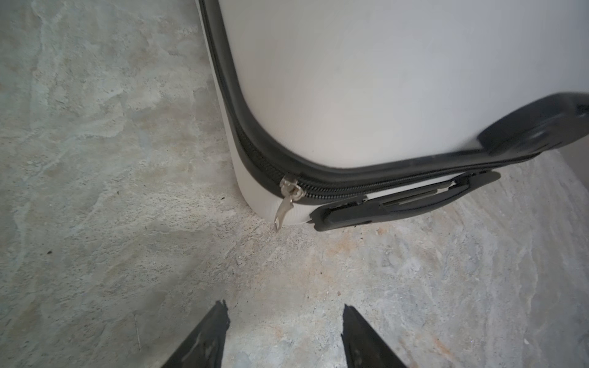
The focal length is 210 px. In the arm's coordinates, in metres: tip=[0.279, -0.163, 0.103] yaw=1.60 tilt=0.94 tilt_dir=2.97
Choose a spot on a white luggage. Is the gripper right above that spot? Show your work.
White luggage: at (379, 100)
Going straight down, the gripper lands at: (252, 308)
Gap right in the picture ≈ 0.016 m
Gap up in the picture ≈ 0.061 m
Picture right, in the arm's axes = (cos(yaw), sin(yaw)) = (cos(1.60), sin(1.60)) = (-0.029, 1.000)
Picture up, in the arm's axes = (-sin(yaw), cos(yaw)) = (-1.000, -0.029)
Move = gap right × picture right + gap up × picture up = 0.016 × (-0.029, 1.000) + 0.061 × (-1.000, -0.029) = (-0.061, 0.014) m
New position = tip + move = (0.279, -0.163) + (-0.061, 0.014) = (0.218, -0.149) m
Length of the move = √((-0.061)² + 0.014²) = 0.063 m
Lined up (within 0.02 m)? 0.063 ≥ 0.02, so no
